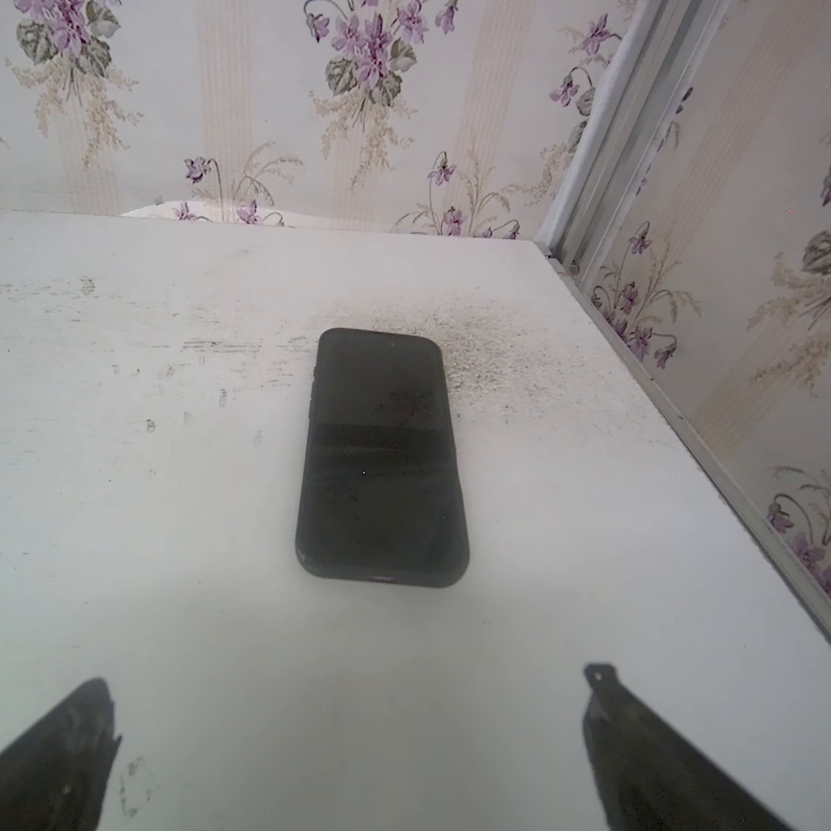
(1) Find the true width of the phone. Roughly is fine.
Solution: 7 centimeters.
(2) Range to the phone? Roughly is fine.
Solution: 22 centimeters.
